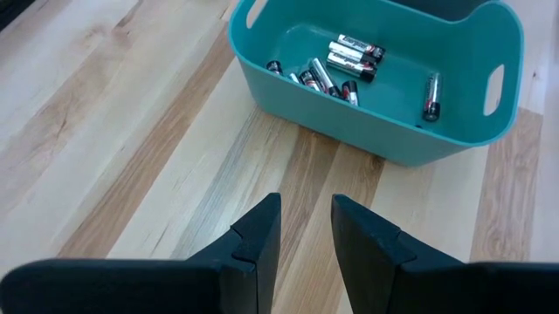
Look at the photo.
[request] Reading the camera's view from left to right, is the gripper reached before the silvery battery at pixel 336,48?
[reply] yes
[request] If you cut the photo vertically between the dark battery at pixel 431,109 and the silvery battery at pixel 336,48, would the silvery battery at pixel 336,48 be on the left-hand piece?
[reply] yes
